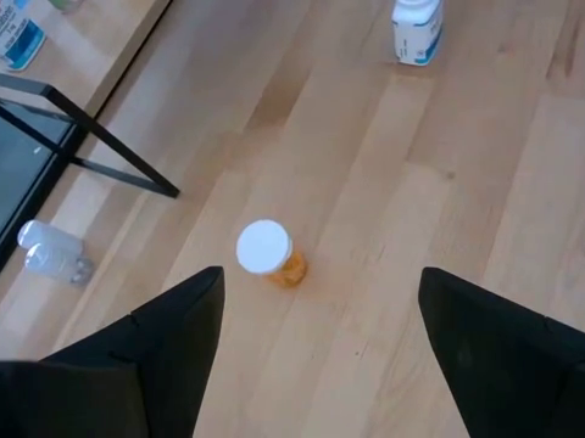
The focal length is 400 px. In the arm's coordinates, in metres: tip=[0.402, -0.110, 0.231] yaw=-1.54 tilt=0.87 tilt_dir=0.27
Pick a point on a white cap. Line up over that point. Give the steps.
White cap: at (268, 253)
Where the gripper would land: (380, 381)
Gap right in the image ≈ -0.072 m
Gap up in the image ≈ 0.091 m
Image right, in the arm's axes = (cos(yaw), sin(yaw)) = (cos(-1.54), sin(-1.54)) = (0.031, -1.000)
Image up, in the arm's axes = (-sin(yaw), cos(yaw)) = (1.000, 0.031)
Move = gap right × image right + gap up × image up = -0.072 × (0.031, -1.000) + 0.091 × (1.000, 0.031) = (0.089, 0.075) m
Goal = tip + move = (0.402, -0.110) + (0.089, 0.075) = (0.491, -0.035) m
Length of the move = √(0.089² + 0.075²) = 0.116 m
Lined up to begin with (within 0.02 m)? 0.116 ≥ 0.02, so no
